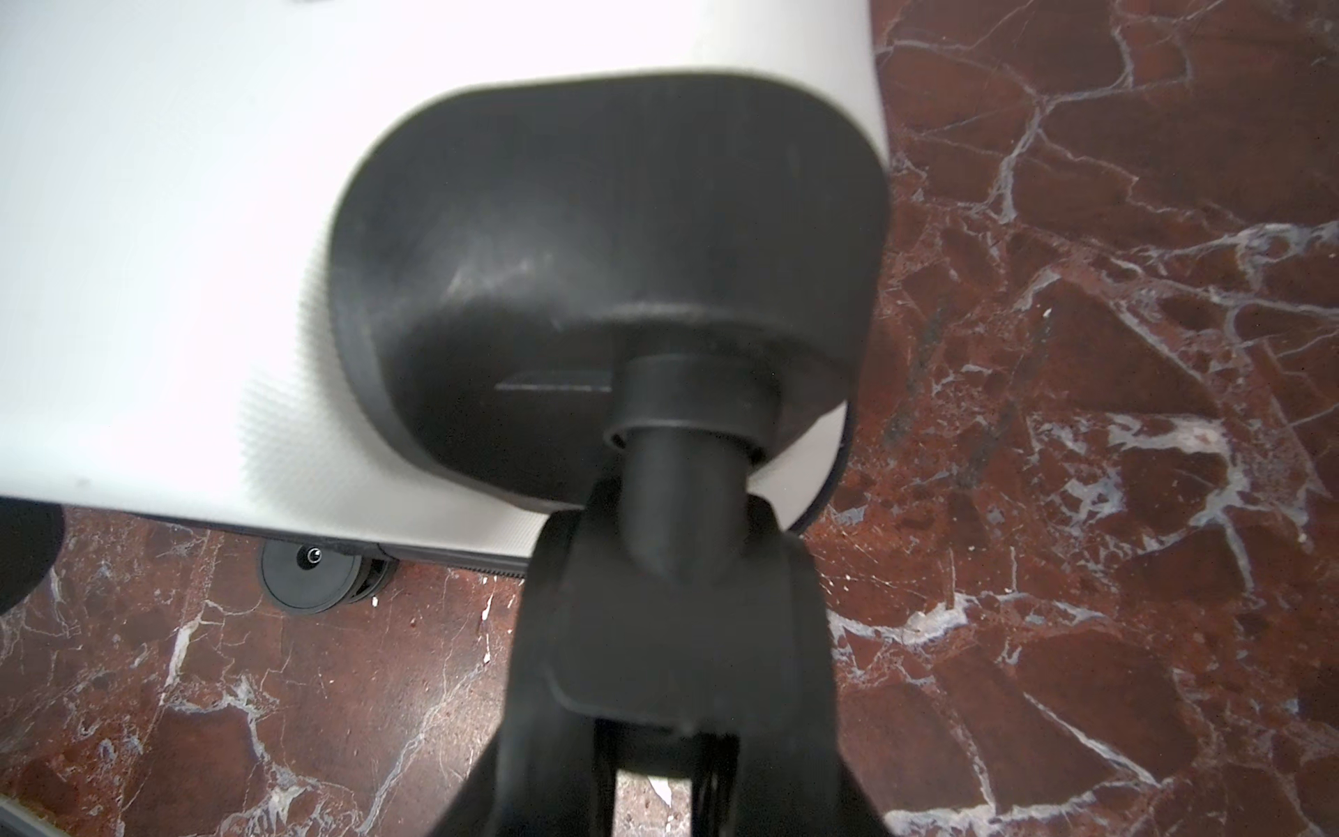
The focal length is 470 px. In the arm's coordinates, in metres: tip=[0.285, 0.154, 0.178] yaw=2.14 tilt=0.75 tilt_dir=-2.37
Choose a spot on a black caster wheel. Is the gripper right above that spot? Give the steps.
Black caster wheel: pixel (314, 579)
Spot straight below the gripper: (704, 606)
Error right in the picture ≈ -0.207 m
Error up in the picture ≈ 0.015 m
Picture right, in the arm's axes = (cos(yaw), sin(yaw)) = (cos(2.14), sin(2.14)) = (-0.539, 0.842)
Picture up, in the arm's axes = (-sin(yaw), cos(yaw)) = (-0.842, -0.539)
Move = error right × picture right + error up × picture up = -0.207 × (-0.539, 0.842) + 0.015 × (-0.842, -0.539) = (0.099, -0.182) m
Target = tip + move = (0.285, 0.154) + (0.099, -0.182) = (0.384, -0.028) m
Distance to move = √(0.099² + (-0.182)²) = 0.207 m
Lined up (within 0.02 m)? 0.207 ≥ 0.02, so no
